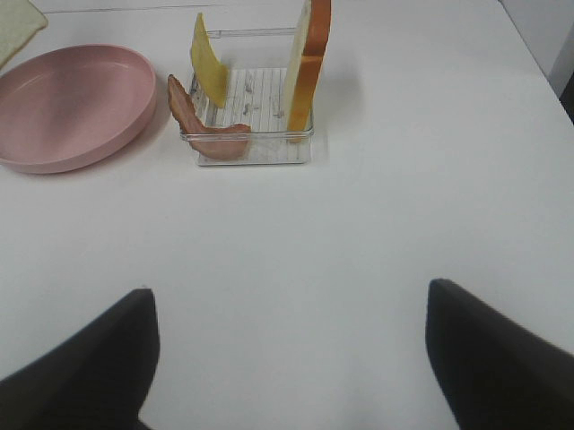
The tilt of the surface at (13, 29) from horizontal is 36°.
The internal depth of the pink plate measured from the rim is 2.5 centimeters.
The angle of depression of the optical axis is 53°.
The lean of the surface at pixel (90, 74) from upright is 78°.
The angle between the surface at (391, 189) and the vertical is 90°.
